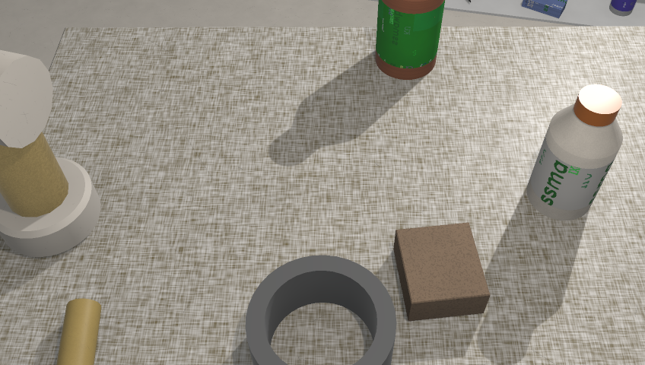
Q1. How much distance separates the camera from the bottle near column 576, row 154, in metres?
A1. 0.499 metres

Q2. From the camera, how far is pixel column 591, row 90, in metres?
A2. 0.492 metres

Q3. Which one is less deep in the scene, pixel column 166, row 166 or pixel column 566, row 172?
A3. pixel column 566, row 172

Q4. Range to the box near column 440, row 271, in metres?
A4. 0.499 metres

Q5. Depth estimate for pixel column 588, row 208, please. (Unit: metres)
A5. 0.560 metres

